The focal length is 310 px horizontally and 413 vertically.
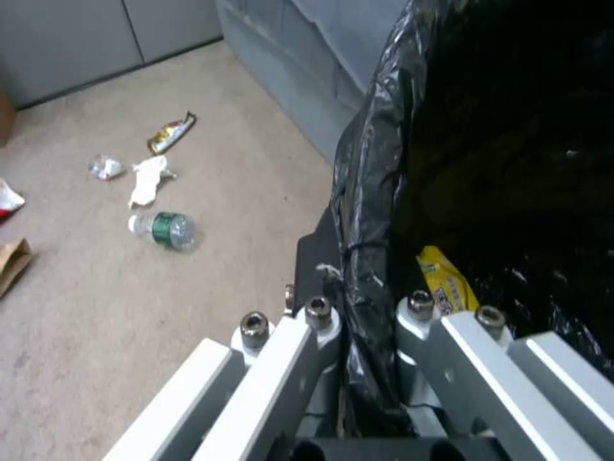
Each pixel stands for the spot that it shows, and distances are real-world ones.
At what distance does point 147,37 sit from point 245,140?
0.89 metres

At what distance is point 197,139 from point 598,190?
99.3cm

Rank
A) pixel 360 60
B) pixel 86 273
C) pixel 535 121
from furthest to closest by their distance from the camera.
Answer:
pixel 86 273 > pixel 360 60 > pixel 535 121

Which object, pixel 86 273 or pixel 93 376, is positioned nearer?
pixel 93 376

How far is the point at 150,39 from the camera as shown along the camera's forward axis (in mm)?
1470

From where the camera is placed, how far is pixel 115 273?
2.276ft

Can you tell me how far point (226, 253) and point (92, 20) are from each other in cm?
122.3

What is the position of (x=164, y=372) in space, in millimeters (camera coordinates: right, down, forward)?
(-239, 170, 527)

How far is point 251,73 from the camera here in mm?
1269

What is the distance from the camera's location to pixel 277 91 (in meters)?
1.03

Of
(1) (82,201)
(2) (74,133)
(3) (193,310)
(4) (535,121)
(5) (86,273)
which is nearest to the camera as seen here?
(4) (535,121)

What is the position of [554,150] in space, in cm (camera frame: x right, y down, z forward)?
(16.5, -4.3, 20.8)

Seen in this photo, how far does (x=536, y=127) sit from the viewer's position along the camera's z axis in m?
0.20

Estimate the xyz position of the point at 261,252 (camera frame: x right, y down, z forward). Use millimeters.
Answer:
(-95, 26, 669)

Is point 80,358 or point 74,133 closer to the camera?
point 80,358

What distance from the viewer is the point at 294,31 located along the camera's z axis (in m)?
0.69

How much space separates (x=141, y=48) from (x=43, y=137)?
20.65 inches

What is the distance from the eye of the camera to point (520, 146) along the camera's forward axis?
21.0cm

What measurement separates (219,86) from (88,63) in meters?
0.66

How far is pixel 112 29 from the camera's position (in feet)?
4.53

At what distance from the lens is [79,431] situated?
48.6 cm

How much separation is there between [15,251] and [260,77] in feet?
2.68
